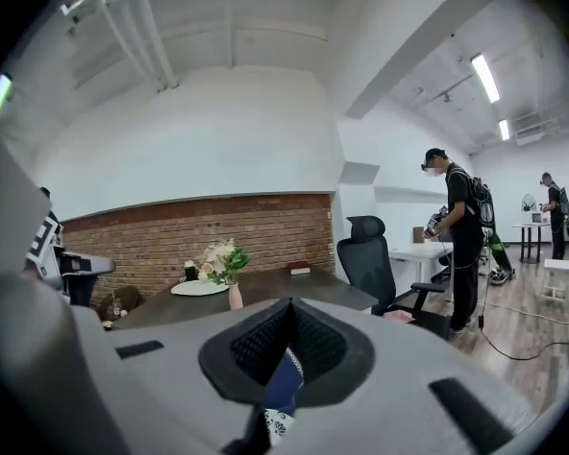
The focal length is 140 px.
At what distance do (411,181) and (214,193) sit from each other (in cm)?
242.1

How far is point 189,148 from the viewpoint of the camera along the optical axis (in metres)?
1.032

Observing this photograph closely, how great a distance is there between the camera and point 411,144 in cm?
165.0

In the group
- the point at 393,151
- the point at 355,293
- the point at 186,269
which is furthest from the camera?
the point at 393,151

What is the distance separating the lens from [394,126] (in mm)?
1600

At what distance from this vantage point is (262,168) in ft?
3.735

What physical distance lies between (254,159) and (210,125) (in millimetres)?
551

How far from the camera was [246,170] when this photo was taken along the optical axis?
1.114 meters

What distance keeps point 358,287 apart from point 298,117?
154.4 centimetres

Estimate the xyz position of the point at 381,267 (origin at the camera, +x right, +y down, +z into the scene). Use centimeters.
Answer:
(67.2, 27.9, 87.7)

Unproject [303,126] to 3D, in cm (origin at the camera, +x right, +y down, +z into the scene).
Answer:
(17.3, -97.5, 122.5)

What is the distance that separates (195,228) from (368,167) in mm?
1621

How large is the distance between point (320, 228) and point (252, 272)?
0.748 m

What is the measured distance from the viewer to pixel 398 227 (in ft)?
5.249

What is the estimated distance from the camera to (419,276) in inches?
62.01

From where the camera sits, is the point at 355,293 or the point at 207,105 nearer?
the point at 355,293

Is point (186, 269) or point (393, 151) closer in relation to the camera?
point (186, 269)

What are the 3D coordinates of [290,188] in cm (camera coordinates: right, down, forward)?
(5.0, -32.1, 117.1)

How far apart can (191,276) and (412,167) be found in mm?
2976

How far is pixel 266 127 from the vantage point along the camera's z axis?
116.1 cm

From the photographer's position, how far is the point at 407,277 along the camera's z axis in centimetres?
160.0

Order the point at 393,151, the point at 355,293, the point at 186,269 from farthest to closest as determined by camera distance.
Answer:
the point at 393,151 > the point at 186,269 > the point at 355,293
